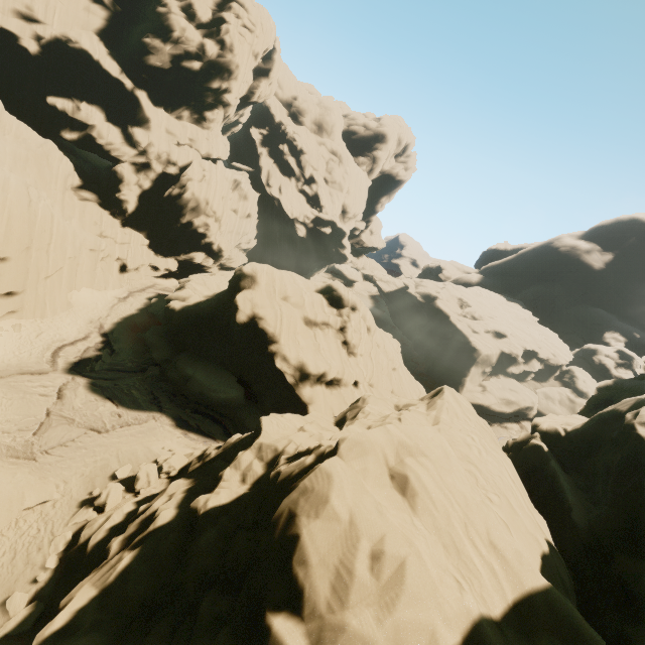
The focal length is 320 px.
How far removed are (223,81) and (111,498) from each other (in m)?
48.2

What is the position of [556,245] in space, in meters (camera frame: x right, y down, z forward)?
(55.40, -18.23, 76.25)

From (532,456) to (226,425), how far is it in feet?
67.3

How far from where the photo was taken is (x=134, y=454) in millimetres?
18547

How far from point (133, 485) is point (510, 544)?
54.7 ft

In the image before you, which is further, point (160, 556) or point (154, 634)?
point (160, 556)

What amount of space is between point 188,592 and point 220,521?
80.3 inches

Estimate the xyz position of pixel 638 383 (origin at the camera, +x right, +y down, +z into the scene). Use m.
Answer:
(26.65, 5.14, 27.20)

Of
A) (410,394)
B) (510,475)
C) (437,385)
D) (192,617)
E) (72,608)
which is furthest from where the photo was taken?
(437,385)

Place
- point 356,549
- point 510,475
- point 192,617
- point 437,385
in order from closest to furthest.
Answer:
point 356,549
point 192,617
point 510,475
point 437,385

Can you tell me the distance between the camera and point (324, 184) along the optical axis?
210ft

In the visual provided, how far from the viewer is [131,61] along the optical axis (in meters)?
37.5

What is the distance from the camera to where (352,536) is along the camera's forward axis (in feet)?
25.6

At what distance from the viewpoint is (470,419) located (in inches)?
606

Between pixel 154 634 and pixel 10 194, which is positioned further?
pixel 10 194

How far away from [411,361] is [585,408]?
32214 mm

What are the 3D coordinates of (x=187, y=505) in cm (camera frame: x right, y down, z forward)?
(-537, 730, 1288)

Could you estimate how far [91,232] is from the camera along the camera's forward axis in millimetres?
36312

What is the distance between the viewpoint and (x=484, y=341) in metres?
50.0

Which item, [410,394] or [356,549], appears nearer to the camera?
[356,549]

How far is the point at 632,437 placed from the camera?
14.5 metres

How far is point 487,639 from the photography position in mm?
6582

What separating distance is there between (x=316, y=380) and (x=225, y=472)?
1188 cm
